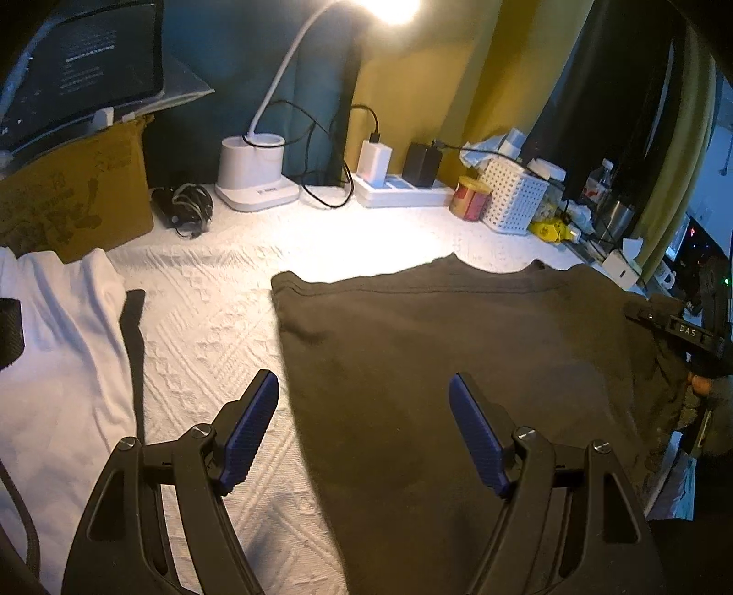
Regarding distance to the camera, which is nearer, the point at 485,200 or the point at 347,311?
the point at 347,311

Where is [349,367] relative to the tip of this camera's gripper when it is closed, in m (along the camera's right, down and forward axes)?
(-0.009, 0.007, 0.044)

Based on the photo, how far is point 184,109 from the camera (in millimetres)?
232

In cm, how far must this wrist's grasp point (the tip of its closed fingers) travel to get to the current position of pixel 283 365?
7.3

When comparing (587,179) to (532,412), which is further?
(587,179)

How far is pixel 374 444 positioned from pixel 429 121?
1.404 feet

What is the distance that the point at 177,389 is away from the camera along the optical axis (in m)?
0.14

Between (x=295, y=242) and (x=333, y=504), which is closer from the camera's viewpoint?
(x=333, y=504)

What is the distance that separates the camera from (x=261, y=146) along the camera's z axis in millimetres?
287

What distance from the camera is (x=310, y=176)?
1.294 ft

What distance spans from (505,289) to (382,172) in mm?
231

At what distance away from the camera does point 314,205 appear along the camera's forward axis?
1.142 ft

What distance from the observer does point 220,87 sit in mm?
232

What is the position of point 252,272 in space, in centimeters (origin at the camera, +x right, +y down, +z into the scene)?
(-9.8, -2.6, 23.3)

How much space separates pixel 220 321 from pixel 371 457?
0.464 ft

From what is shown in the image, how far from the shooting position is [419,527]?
112 millimetres

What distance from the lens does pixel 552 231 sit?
0.44m

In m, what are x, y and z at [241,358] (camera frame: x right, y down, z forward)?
(-0.083, 0.039, 0.175)

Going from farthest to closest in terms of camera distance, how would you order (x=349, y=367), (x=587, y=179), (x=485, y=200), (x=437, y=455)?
(x=587, y=179)
(x=485, y=200)
(x=349, y=367)
(x=437, y=455)

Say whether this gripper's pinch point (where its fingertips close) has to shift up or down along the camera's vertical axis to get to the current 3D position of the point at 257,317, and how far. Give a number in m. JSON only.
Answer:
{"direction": "up", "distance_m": 0.023}

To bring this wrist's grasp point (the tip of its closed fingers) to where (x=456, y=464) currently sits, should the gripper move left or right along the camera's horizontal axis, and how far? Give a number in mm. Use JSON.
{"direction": "right", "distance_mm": 56}

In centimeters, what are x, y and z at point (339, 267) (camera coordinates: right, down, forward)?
(-2.3, -3.3, 26.7)

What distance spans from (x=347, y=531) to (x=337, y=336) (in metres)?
0.12

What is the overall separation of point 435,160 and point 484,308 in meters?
0.25

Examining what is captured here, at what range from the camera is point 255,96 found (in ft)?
0.86

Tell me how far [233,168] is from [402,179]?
0.866 feet

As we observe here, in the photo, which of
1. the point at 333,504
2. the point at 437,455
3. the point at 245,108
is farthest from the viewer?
the point at 245,108
